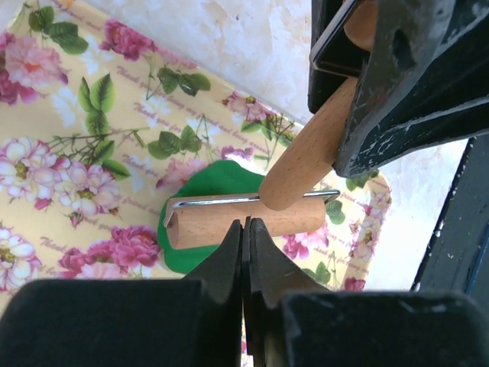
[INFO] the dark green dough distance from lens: 23.6 cm.
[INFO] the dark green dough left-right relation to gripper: Left.
